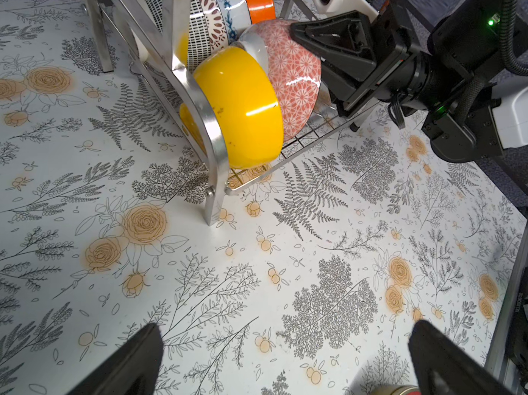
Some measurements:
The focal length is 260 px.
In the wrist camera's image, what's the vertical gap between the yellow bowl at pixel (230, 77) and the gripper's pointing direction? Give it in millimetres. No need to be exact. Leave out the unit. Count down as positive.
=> -69
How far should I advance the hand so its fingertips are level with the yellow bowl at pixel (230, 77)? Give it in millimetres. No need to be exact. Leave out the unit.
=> 165
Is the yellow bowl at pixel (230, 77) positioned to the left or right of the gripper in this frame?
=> left
